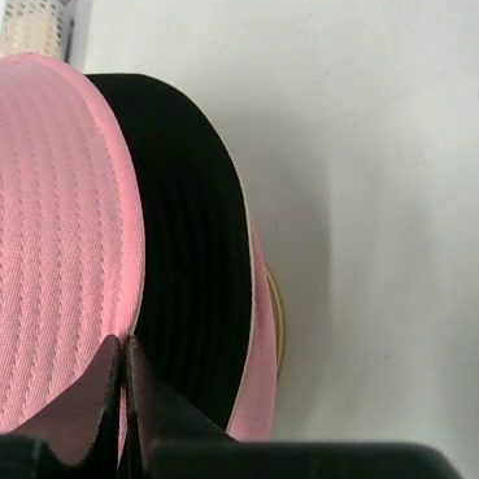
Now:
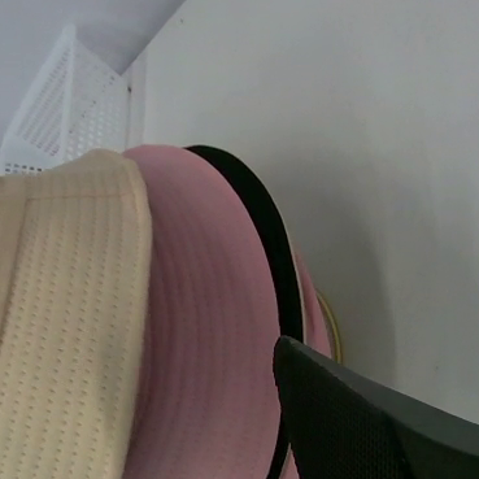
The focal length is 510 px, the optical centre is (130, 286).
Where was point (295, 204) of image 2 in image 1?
[245, 160]
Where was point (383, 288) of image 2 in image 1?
[337, 262]
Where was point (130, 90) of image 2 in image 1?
[73, 21]
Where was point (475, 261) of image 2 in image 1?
[446, 237]
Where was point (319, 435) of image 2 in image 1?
on the gripper
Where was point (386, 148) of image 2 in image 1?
[354, 101]
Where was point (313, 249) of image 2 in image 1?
[261, 213]
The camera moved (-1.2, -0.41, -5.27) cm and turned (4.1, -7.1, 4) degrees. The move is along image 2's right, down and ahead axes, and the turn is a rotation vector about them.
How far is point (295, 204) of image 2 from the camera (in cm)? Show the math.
Same point in image 1: (245, 160)
Lens distortion: small
Corrected for the turn = (245, 160) rotated by (-4.1, 7.1, -4) degrees = (303, 184)
Disparity in y = 184 - 204 = -20 px
Pixels from centre = 184 - 286 = -102 px
Depth = (focal length · move down - pixels from centre · move ahead) / disparity = (510 · (-0.41) - (-102) · (-5.27)) / (-20) = (-209.1 - 537.54) / (-20) = -746.64 / (-20) = 37.3 cm
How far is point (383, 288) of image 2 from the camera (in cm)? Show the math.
Same point in image 1: (337, 262)
Lens distortion: small
Corrected for the turn = (337, 262) rotated by (-4.1, 7.1, -4) degrees = (413, 281)
Disparity in x = 413 - 383 = 30 px
Pixels from centre = 413 - 130 = 283 px
Depth = (focal length · move right - pixels from centre · move ahead) / disparity = (510 · (-1.2) - 283 · (-5.27)) / 30 = (-612 - (-1491.41)) / 30 = 879.41 / 30 = 29.3 cm
